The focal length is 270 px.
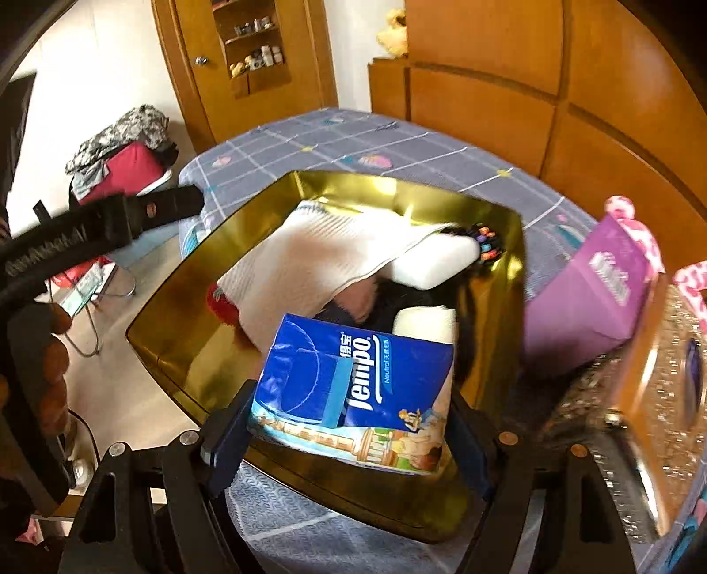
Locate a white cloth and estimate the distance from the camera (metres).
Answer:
(318, 264), 0.177 metres

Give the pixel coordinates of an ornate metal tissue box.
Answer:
(640, 397)

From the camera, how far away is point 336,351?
102 mm

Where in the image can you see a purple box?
(587, 304)

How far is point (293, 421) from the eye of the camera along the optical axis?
3.44 inches

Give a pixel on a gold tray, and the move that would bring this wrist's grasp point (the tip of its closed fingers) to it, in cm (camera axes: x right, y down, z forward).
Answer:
(185, 309), offset (-16.2, -3.6, 10.6)

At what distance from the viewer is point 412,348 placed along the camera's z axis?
0.10m

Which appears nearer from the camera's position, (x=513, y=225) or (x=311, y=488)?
(x=311, y=488)

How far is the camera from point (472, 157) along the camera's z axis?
15.61 inches

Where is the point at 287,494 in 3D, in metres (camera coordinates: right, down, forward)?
(-0.041, 0.126, 0.150)

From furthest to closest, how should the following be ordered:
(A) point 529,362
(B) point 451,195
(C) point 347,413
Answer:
1. (B) point 451,195
2. (A) point 529,362
3. (C) point 347,413

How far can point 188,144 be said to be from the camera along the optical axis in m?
1.25

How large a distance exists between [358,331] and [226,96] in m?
1.84

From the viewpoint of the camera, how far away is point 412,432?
8.5 centimetres

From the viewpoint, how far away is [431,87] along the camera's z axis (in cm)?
44.4

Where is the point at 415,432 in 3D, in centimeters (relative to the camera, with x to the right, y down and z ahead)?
(2.3, 4.3, 8.5)

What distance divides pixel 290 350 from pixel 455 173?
1.284 ft

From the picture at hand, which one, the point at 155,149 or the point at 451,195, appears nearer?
the point at 451,195

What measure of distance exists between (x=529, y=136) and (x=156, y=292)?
23.47 inches

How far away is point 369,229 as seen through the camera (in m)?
0.23

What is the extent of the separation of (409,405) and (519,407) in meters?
0.13

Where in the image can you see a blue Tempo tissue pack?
(353,389)
